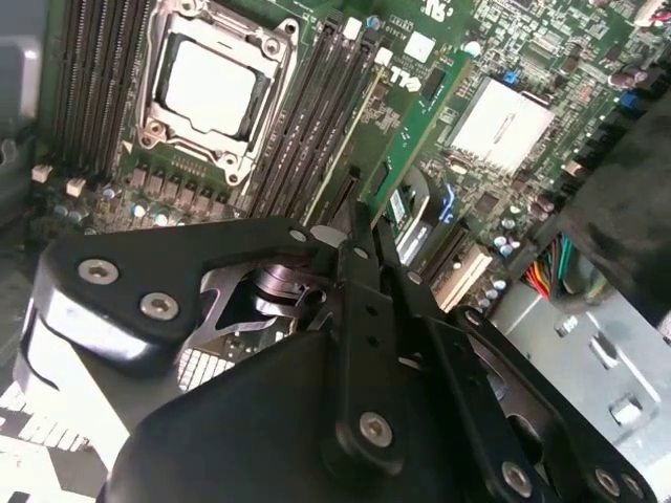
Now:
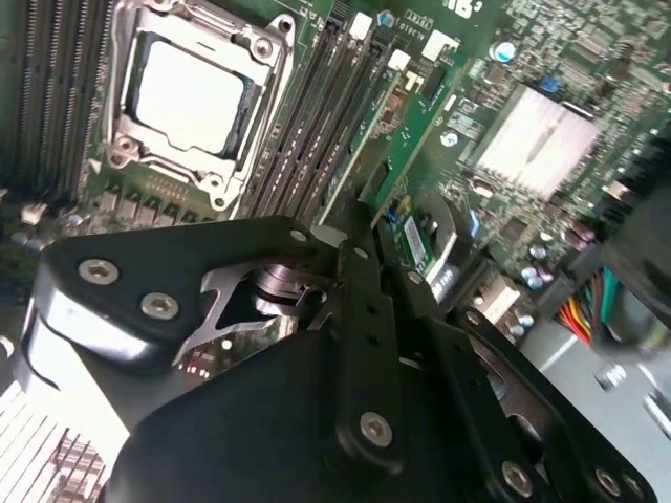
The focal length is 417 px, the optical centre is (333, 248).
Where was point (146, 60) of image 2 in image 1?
[174, 56]
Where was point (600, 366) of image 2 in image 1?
[557, 317]
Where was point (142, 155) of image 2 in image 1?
[168, 137]
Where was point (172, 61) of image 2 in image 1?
[196, 57]
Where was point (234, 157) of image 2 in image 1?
[246, 139]
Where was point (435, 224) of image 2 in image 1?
[414, 192]
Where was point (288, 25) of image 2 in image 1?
[293, 28]
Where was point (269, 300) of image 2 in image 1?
on the gripper
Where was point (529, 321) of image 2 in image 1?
[502, 285]
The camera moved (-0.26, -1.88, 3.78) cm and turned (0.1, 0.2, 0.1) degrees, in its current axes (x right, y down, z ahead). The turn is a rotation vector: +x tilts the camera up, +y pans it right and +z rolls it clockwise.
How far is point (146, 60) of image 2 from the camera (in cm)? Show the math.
Same point in image 1: (174, 56)
Lens distortion: small
With the camera's turn undone = (174, 56) rotated by (-0.1, -0.2, -0.1) degrees = (172, 57)
Shift in x = 172 - 146 = 26 px
Pixels from centre = 172 - 333 = -161 px
Depth = (focal length * move right - pixels from centre * move ahead) / shift = (417 * (-0.26) - (-161) * 3.78) / 26 = (-108.42 - (-608.58)) / 26 = 500.16 / 26 = 19.2 cm
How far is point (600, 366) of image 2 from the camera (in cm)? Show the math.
Same point in image 1: (557, 317)
Lens distortion: small
With the camera's turn undone = (557, 317) rotated by (-0.1, -0.2, -0.1) degrees = (555, 317)
Shift in y = 317 - 366 = -49 px
Pixels from centre = 317 - 248 = 69 px
Depth = (focal length * move down - pixels from centre * move ahead) / shift = (417 * (-1.88) - 69 * 3.78) / (-49) = (-783.96 - 260.82) / (-49) = -1044.78 / (-49) = 21.3 cm
